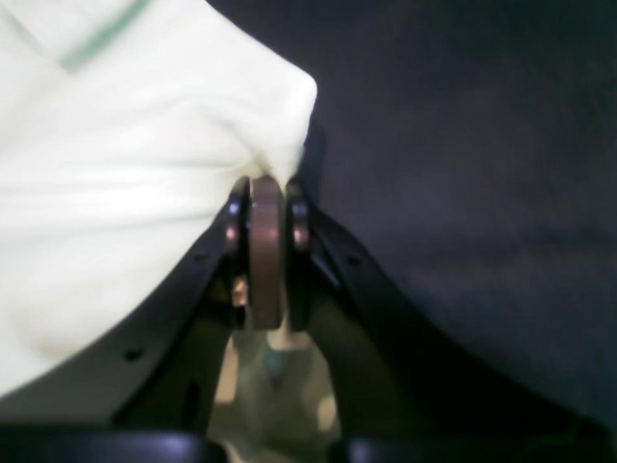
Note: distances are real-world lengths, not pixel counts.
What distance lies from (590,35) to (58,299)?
0.226 m

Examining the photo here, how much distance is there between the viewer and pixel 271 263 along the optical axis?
93 millimetres

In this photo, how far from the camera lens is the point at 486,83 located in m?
0.138

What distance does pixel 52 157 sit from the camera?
5.28 inches

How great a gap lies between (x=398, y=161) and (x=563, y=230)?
0.206 feet

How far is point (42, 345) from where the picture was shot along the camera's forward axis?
132mm

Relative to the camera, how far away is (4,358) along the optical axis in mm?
133

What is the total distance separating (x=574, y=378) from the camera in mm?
134

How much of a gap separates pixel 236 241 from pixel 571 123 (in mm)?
129

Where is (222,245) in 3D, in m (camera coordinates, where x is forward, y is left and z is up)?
(0.085, 0.021, -0.003)

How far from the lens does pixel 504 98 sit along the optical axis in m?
0.138

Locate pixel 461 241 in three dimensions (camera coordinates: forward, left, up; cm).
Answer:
(13.8, -5.7, -0.4)

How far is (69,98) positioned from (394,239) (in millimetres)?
144

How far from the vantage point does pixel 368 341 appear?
6.3cm

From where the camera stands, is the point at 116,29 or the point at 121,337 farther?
the point at 116,29

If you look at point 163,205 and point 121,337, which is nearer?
point 121,337

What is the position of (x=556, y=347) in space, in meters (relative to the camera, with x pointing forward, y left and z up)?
(0.135, -0.089, -0.042)

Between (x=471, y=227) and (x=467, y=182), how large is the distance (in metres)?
0.017

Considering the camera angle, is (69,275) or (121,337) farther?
(69,275)

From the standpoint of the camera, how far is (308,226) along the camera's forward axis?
0.307 feet

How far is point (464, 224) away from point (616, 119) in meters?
0.064
